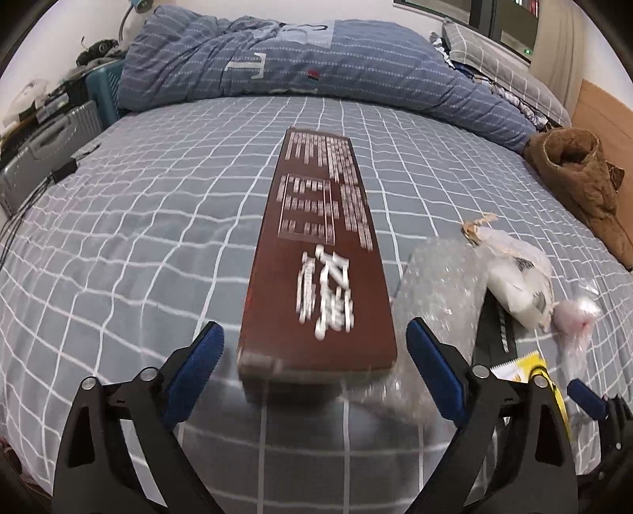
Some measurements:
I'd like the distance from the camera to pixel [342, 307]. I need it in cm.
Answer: 7.0 cm.
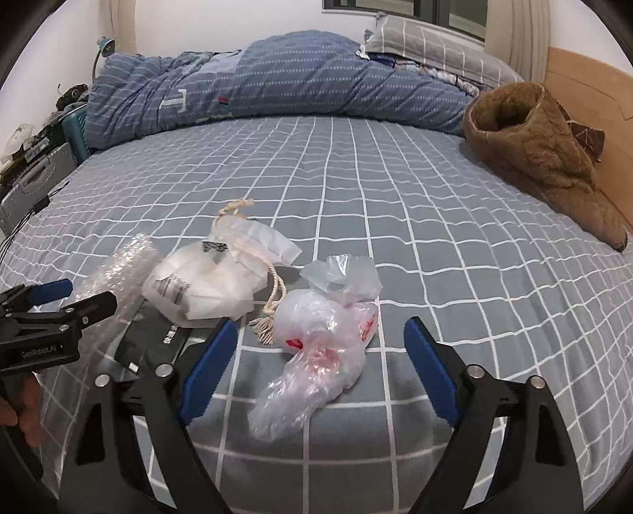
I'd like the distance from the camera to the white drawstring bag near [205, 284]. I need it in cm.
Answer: 14.6 cm.
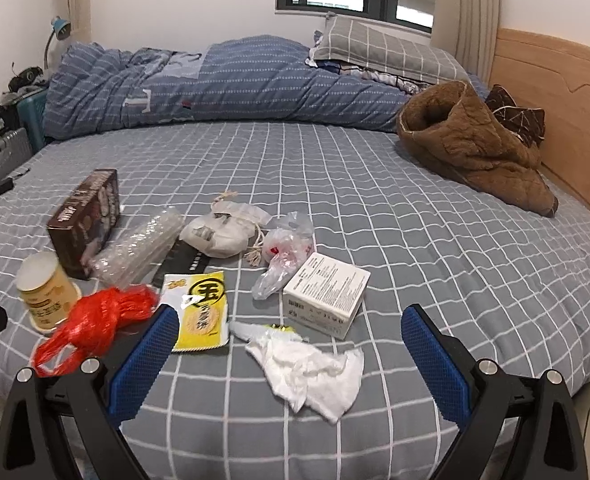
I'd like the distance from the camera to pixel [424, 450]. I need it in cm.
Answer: 17.8 cm.
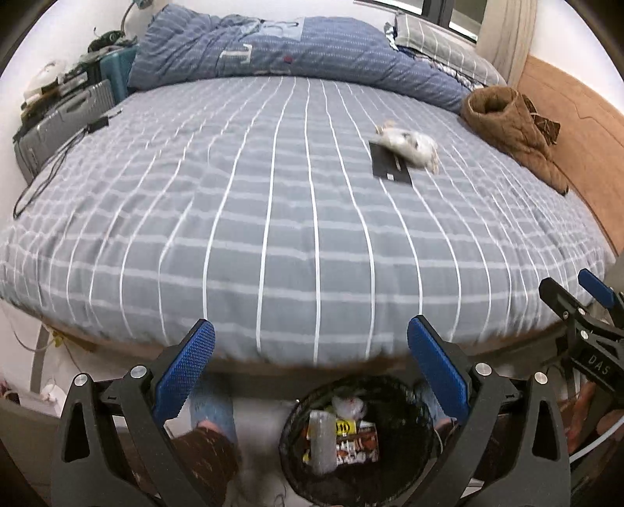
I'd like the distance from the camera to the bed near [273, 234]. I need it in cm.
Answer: 22.2 cm.
